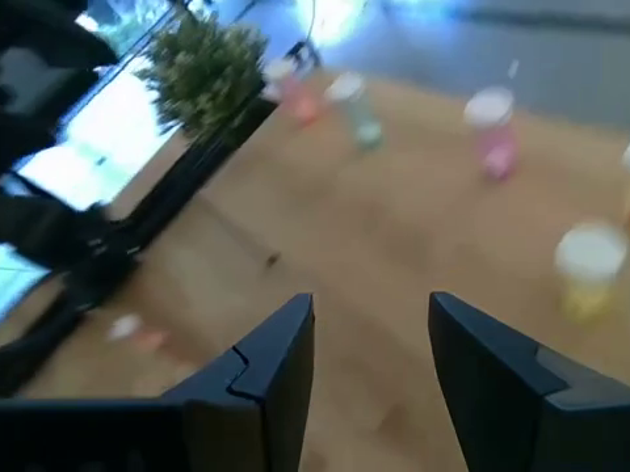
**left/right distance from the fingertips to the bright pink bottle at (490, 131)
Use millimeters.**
right 82 millimeters

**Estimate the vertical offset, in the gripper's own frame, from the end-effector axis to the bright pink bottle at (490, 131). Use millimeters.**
up 24 millimeters

